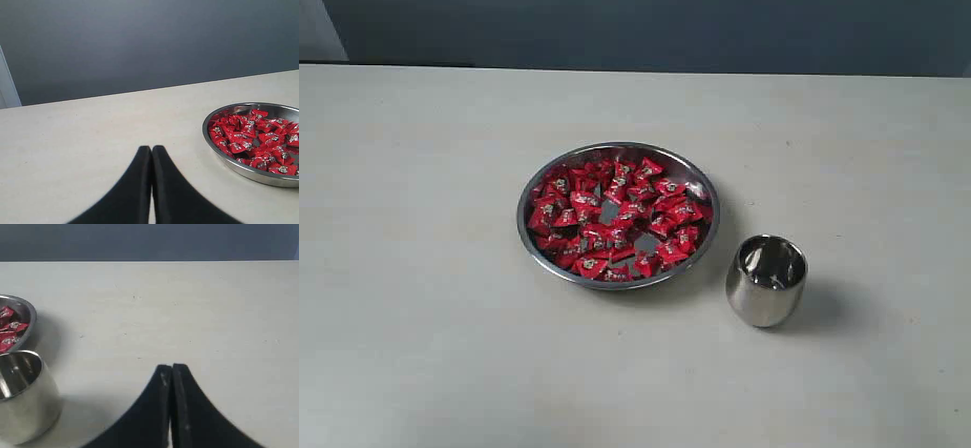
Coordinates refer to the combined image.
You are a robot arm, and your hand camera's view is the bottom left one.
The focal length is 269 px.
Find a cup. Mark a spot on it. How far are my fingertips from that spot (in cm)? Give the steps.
Where the fingertips would meet: pixel (173, 382), depth ≈ 12.0 cm
Cup: pixel (24, 402), depth ≈ 24.8 cm
Ahead = object depth − fingertip depth = 24.8 − 12.0 = 12.8 cm
Right of the fingertips ≈ -13.5 cm
Down from the fingertips ≈ 5.1 cm
Total distance = √(ahead² + right² + down²) = √(12.8² + (-13.5)² + 5.1²) = 19.3 cm
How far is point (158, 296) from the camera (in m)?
0.518
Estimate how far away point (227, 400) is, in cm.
31.9
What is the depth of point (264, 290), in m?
0.535
